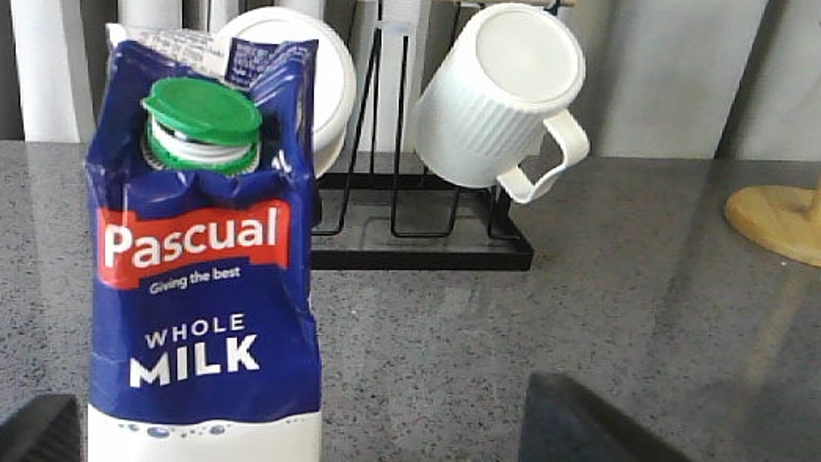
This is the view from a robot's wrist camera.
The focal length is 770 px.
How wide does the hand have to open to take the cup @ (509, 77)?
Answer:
approx. 9.6 cm
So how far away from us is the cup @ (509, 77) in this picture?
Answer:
approx. 43.3 cm
